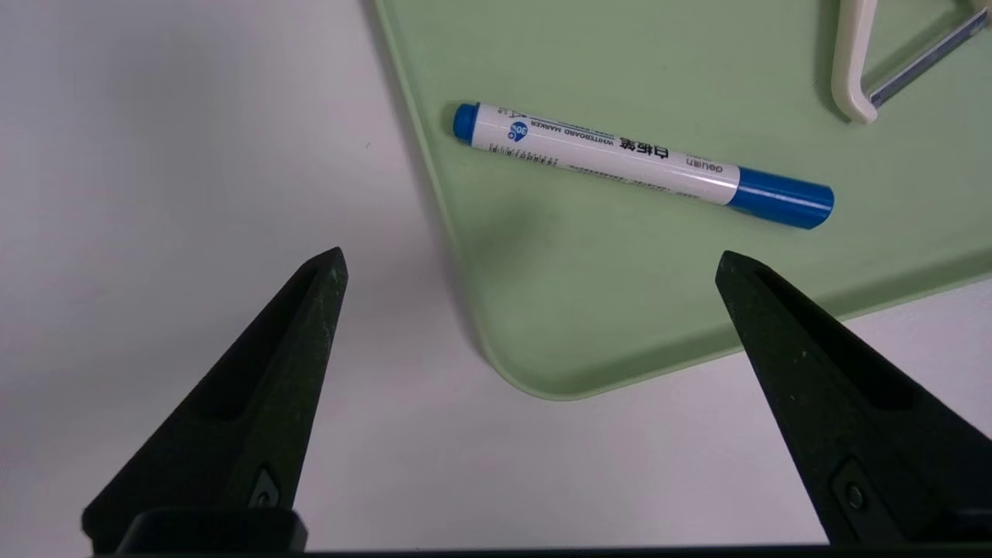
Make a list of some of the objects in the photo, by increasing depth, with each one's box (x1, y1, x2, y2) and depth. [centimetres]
- blue whiteboard marker: [453, 103, 834, 229], 17.8 cm
- white vegetable peeler: [832, 0, 992, 124], 19.3 cm
- green tray: [378, 0, 992, 400], 20.3 cm

